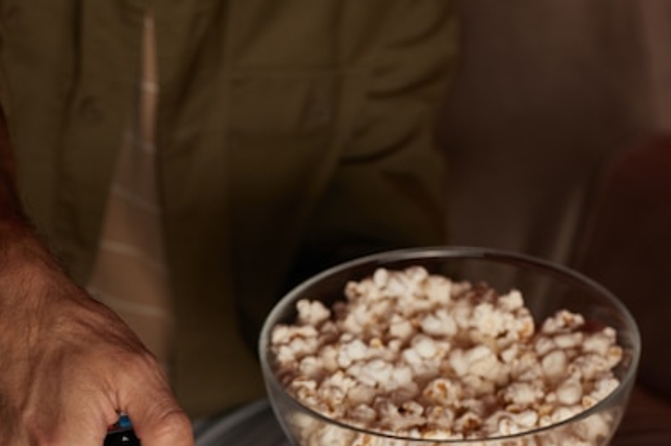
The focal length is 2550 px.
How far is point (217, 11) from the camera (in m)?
1.871
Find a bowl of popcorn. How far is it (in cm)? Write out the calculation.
Position in the image: (448, 380)
Edges: (264, 377), (632, 380)
Span in pixels = √((632 - 264)² + (380 - 377)²) = 368 px
Actual span ≈ 22.0 cm
Distance = focal length · actual span / span in pixels = 2550 · 22.0 / 368 = 152.4 cm
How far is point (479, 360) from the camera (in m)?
1.528
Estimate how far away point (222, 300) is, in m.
1.879
